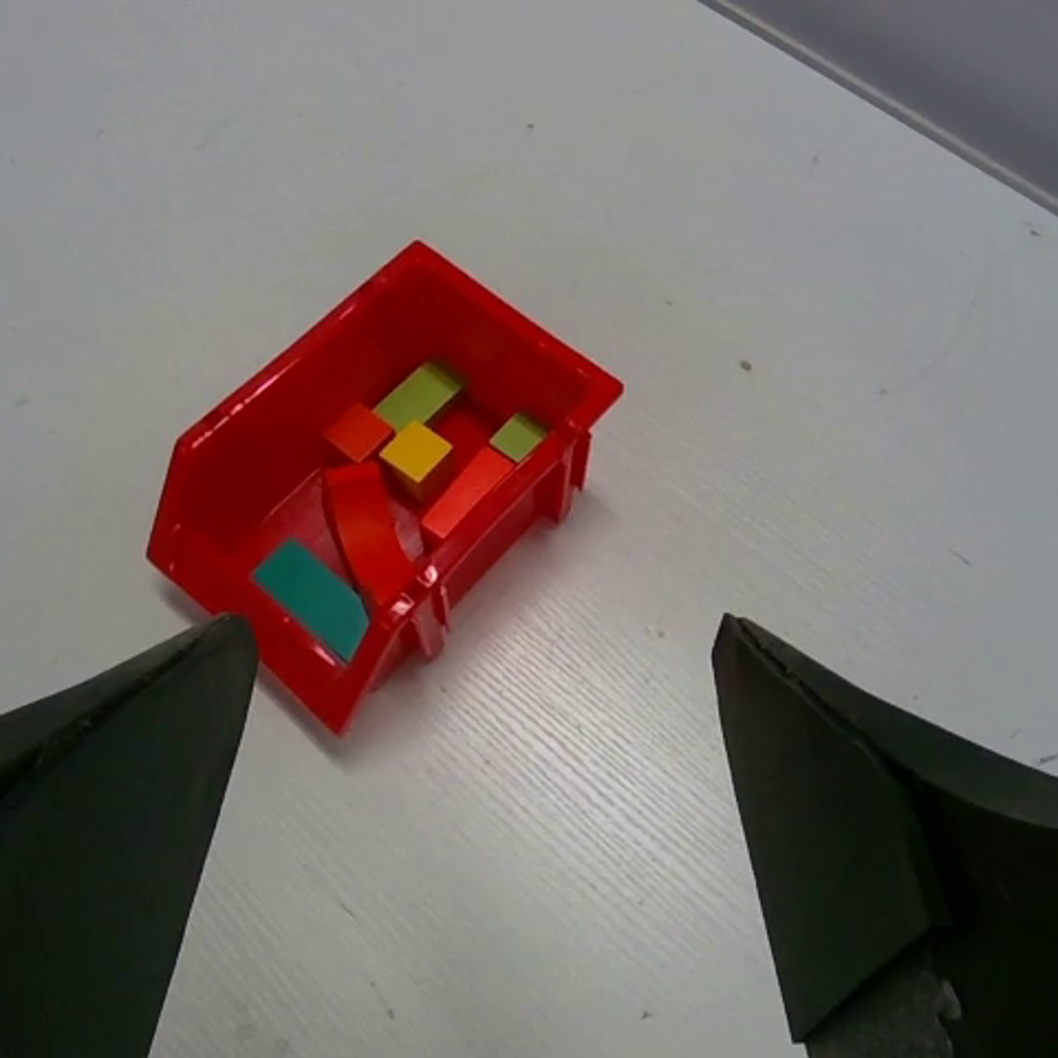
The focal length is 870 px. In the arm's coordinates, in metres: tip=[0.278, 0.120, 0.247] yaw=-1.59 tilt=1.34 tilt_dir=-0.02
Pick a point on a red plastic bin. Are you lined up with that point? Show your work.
Red plastic bin: pixel (243, 490)
Where the gripper would land if lowered straight down: (491, 826)
Error right in the image ≈ -0.114 m
Error up in the image ≈ 0.137 m
Image right, in the arm's axes = (cos(yaw), sin(yaw)) = (cos(-1.59), sin(-1.59)) = (-0.019, -1.000)
Image up, in the arm's axes = (-sin(yaw), cos(yaw)) = (1.000, -0.019)
Move = error right × image right + error up × image up = -0.114 × (-0.019, -1.000) + 0.137 × (1.000, -0.019) = (0.139, 0.111) m
Target = tip + move = (0.278, 0.120) + (0.139, 0.111) = (0.417, 0.231) m
Distance to move = √(0.139² + 0.111²) = 0.178 m
Lined up (within 0.02 m)? 0.178 ≥ 0.02, so no
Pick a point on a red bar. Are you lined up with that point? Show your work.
Red bar: pixel (355, 494)
Where the gripper would land if lowered straight down: (491, 826)
Error right in the image ≈ -0.064 m
Error up in the image ≈ 0.138 m
Image right, in the arm's axes = (cos(yaw), sin(yaw)) = (cos(-1.59), sin(-1.59)) = (-0.019, -1.000)
Image up, in the arm's axes = (-sin(yaw), cos(yaw)) = (1.000, -0.019)
Move = error right × image right + error up × image up = -0.064 × (-0.019, -1.000) + 0.138 × (1.000, -0.019) = (0.139, 0.061) m
Target = tip + move = (0.278, 0.120) + (0.139, 0.061) = (0.417, 0.181) m
Distance to move = √(0.139² + 0.061²) = 0.152 m
Lined up (within 0.02 m)? 0.152 ≥ 0.02, so no
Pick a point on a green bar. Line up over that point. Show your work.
Green bar: pixel (428, 386)
Where the gripper would land if lowered straight down: (491, 826)
Error right in the image ≈ -0.036 m
Error up in the image ≈ 0.205 m
Image right, in the arm's axes = (cos(yaw), sin(yaw)) = (cos(-1.59), sin(-1.59)) = (-0.019, -1.000)
Image up, in the arm's axes = (-sin(yaw), cos(yaw)) = (1.000, -0.019)
Move = error right × image right + error up × image up = -0.036 × (-0.019, -1.000) + 0.205 × (1.000, -0.019) = (0.206, 0.032) m
Target = tip + move = (0.278, 0.120) + (0.206, 0.032) = (0.484, 0.152) m
Distance to move = √(0.206² + 0.032²) = 0.208 m
Already lined up (within 0.02 m)? 0.208 ≥ 0.02, so no
